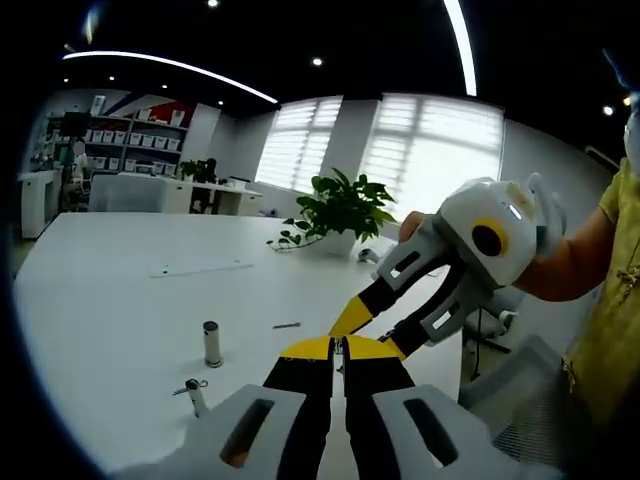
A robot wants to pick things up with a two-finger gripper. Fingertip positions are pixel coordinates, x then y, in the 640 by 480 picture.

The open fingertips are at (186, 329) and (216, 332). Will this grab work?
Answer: No

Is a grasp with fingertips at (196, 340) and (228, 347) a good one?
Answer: Yes

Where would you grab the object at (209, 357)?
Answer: [[195, 343], [227, 344]]

